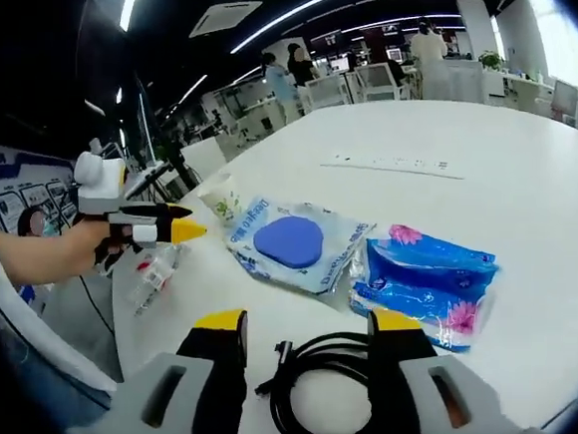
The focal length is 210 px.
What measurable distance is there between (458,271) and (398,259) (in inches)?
2.31

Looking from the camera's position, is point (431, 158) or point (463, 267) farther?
point (431, 158)

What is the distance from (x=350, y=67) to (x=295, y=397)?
382.8cm

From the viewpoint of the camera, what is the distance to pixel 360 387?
0.388 feet

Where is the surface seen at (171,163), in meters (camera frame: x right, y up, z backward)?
(-0.459, 0.208, -0.708)

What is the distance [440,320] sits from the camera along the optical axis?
0.126m

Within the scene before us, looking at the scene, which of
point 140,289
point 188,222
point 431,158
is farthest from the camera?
point 431,158

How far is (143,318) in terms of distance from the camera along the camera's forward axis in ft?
0.880

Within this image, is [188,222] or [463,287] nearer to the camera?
[463,287]

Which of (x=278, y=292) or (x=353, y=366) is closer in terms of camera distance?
(x=353, y=366)

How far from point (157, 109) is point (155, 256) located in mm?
5540

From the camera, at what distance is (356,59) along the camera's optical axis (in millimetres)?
2608

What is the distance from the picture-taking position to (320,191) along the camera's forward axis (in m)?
0.363

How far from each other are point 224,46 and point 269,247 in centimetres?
541.6

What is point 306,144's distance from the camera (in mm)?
599

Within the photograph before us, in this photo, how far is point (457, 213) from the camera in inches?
8.00

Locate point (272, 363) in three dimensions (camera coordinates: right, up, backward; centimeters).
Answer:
(-1.8, -13.8, -16.2)

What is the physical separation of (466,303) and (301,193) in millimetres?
314

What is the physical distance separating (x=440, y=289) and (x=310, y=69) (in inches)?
129.44

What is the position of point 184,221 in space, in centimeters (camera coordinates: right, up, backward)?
(-13.4, -0.6, -24.6)

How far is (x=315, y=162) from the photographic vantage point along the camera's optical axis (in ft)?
1.529

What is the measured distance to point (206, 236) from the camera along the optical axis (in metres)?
0.391

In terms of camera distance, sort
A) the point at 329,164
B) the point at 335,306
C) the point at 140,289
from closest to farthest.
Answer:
the point at 335,306 < the point at 140,289 < the point at 329,164
